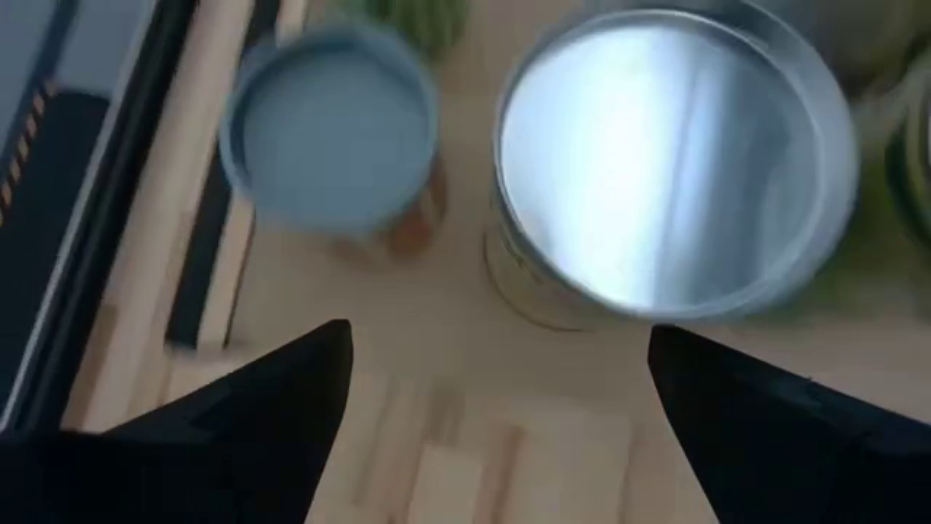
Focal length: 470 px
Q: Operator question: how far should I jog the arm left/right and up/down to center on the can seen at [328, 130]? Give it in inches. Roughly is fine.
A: Left: 2 inches, up: 2 inches.
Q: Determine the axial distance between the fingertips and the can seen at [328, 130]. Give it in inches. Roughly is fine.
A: 2 inches.
